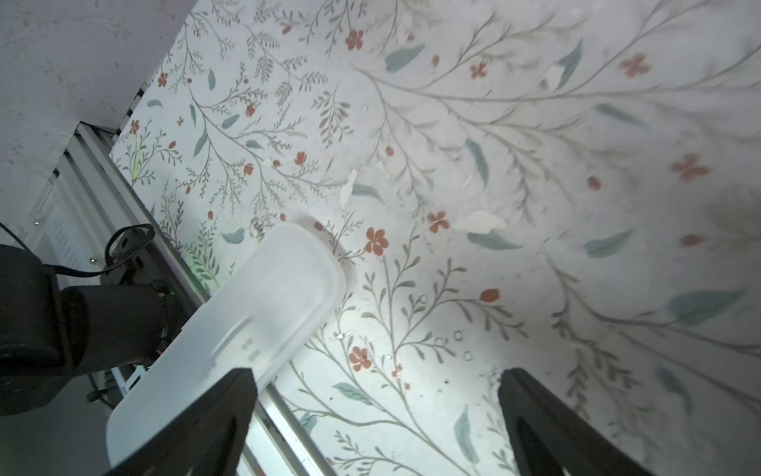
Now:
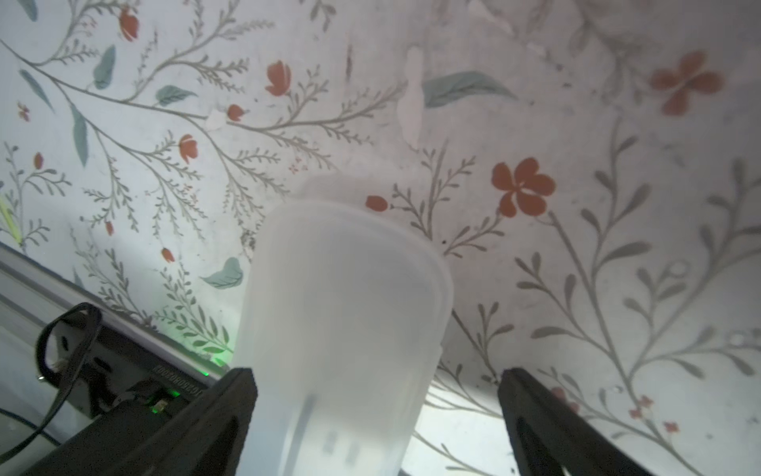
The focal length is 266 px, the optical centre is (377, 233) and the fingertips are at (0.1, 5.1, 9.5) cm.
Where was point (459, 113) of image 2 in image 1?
[362, 201]
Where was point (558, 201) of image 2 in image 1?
[387, 252]
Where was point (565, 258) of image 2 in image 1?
[384, 279]
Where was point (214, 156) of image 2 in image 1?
[258, 178]
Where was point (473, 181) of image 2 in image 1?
[359, 231]
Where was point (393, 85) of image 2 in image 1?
[342, 179]
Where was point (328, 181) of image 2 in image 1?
[302, 208]
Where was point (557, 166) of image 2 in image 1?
[390, 236]
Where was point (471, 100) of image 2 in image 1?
[368, 198]
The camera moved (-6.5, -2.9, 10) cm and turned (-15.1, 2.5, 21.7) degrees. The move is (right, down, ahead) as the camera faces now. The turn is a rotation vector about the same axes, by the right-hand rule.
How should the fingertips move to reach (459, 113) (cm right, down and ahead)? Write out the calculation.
Same point in image 1: (362, 201)
Lens distortion: small
With the camera's turn undone = (362, 201) rotated by (15.1, -2.5, -21.7) degrees = (324, 138)
Shift in x = 324 - 459 = -135 px
Pixels from centre = 324 - 377 = -53 px
Depth = (focal length · move right - pixels from centre · move ahead) / shift = (266 · (-6.5) - (-53) · 10) / (-135) = (-1729 - (-530)) / (-135) = -1199 / (-135) = 8.9 cm
Right of the camera ≈ 2.8 cm
Down from the camera ≈ -3.7 cm
Offset = (right, down, depth) - fingertips = (2.8, -3.7, 8.9) - (0.1, 5.1, 9.5) = (2.7, -8.8, -0.6) cm
Between the fingers? no
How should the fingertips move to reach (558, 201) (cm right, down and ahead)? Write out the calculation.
Same point in image 1: (387, 252)
Lens distortion: small
With the camera's turn undone = (387, 252) rotated by (15.1, -2.5, -21.7) degrees = (369, 180)
Shift in x = 369 - 558 = -189 px
Pixels from centre = 369 - 377 = -8 px
Depth = (focal length · move right - pixels from centre · move ahead) / shift = (266 · (-6.5) - (-8) · 10) / (-189) = (-1729 - (-80)) / (-189) = -1649 / (-189) = 8.7 cm
Right of the camera = (x - centre x) · depth / focal length = (558 - 377) · 8.7 / 266 = 5.9 cm
Down from the camera = (y - centre y) · depth / focal length = (201 - 233) · 8.7 / 266 = -1.0 cm
Offset = (right, down, depth) - fingertips = (5.9, -1.0, 8.7) - (0.1, 5.1, 9.5) = (5.8, -6.1, -0.8) cm
Between the fingers? no
